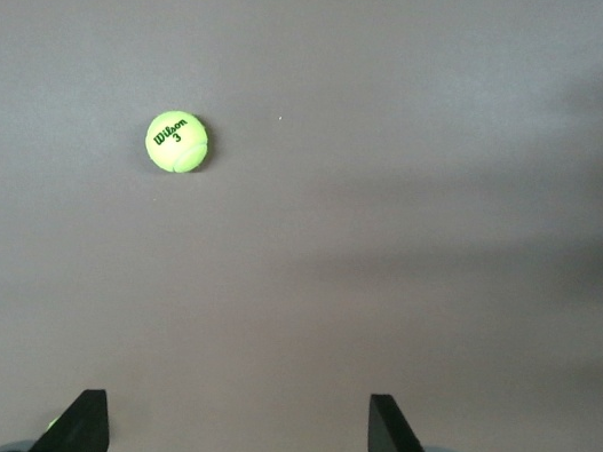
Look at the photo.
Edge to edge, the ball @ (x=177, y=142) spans 67 millimeters.
